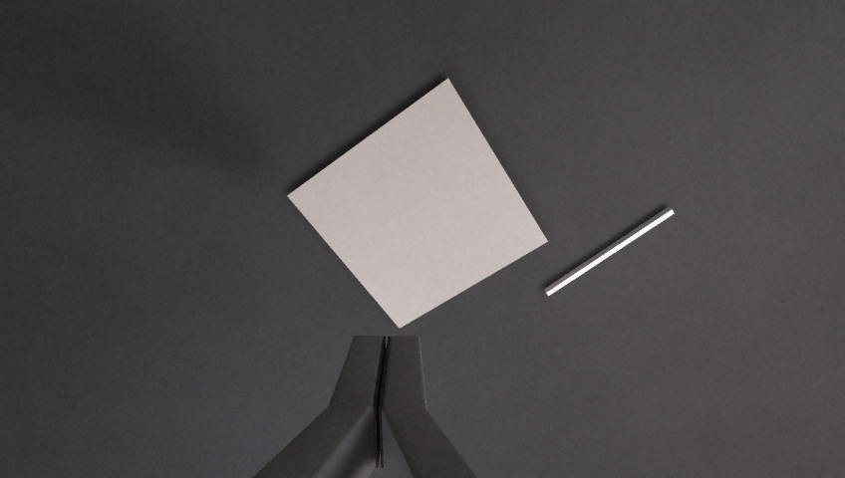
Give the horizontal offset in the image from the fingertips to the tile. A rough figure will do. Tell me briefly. About 1 centimeter right.
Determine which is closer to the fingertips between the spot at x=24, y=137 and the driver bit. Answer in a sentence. Closer one's the driver bit.
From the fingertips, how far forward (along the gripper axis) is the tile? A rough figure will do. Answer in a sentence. I'd say 10 centimeters.
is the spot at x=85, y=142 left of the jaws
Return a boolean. true
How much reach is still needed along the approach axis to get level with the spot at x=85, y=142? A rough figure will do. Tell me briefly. Still 10 centimeters.
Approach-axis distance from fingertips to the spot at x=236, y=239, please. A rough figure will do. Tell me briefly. 10 centimeters forward.
